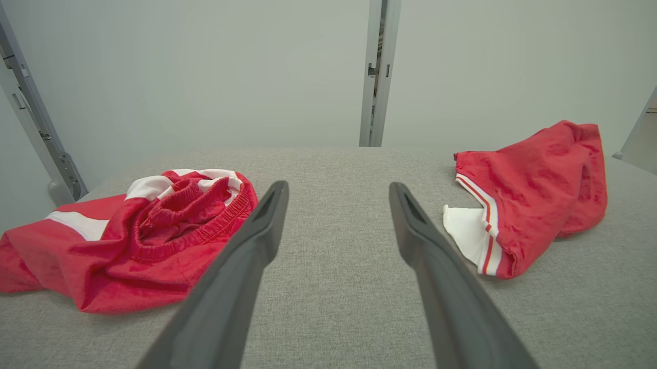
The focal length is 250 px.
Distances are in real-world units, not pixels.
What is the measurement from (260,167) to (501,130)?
84.2 cm

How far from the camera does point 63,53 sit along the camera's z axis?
650mm

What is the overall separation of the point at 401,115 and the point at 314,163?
481 millimetres

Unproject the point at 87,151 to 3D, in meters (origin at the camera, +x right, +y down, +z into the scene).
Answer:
(-0.801, -0.084, 0.798)

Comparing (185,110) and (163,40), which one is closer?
(163,40)

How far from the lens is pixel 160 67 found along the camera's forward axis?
0.690 metres

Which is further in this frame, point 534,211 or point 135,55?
point 135,55

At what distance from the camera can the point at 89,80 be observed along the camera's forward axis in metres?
0.691

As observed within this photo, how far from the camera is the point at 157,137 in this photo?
0.788 m

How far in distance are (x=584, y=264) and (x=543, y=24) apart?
78.8 centimetres

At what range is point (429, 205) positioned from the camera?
1.082 ft

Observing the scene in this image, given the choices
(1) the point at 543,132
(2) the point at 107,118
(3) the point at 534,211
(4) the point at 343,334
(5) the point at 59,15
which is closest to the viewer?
(4) the point at 343,334

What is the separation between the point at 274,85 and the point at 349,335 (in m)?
0.688

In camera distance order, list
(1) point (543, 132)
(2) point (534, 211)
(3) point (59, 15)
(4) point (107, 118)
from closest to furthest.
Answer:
1. (2) point (534, 211)
2. (1) point (543, 132)
3. (3) point (59, 15)
4. (4) point (107, 118)

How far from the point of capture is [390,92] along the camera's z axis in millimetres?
767

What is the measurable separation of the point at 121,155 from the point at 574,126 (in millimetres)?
1131

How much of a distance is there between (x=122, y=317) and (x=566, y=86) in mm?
1198

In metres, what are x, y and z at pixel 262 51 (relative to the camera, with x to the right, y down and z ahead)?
(-0.183, -0.348, 0.689)

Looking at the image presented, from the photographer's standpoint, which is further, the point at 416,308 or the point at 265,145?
the point at 265,145

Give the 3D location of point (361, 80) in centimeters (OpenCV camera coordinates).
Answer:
(9.9, -28.8, 74.4)

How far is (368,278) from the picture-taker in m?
0.238

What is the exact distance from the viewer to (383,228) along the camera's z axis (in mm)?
292

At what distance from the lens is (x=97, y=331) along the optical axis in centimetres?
19.0
